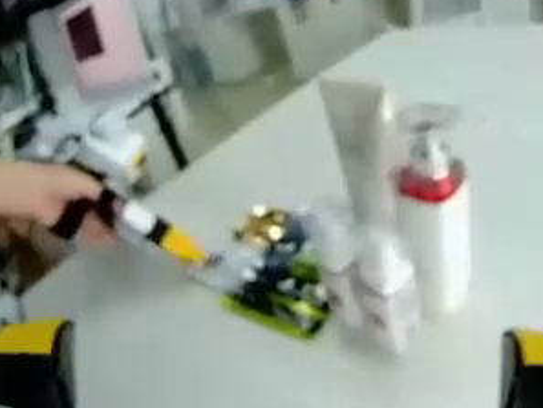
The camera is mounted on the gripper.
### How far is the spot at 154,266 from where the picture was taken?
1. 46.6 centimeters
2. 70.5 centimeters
1. 46.6 centimeters

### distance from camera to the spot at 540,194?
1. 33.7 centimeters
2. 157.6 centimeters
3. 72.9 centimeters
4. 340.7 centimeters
1. 33.7 centimeters

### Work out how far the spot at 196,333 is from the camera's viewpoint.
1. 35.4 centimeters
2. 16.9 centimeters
1. 35.4 centimeters

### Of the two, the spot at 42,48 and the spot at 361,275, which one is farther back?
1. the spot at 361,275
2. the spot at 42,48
2. the spot at 42,48

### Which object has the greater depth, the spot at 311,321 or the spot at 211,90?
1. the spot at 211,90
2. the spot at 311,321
1. the spot at 211,90

